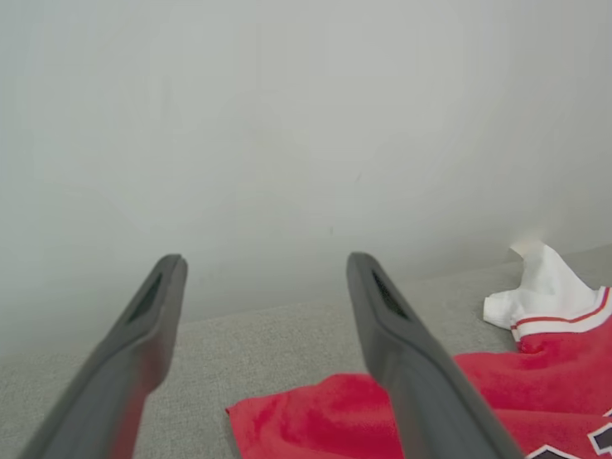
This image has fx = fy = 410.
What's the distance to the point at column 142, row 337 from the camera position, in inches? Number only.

2.9

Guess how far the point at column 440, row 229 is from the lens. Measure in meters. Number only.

0.720

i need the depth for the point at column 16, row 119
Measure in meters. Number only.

0.392

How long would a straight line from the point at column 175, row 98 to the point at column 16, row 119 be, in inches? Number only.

6.8

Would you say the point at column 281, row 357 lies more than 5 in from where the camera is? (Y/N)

Y.

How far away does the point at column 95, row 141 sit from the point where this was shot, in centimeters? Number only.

43.5

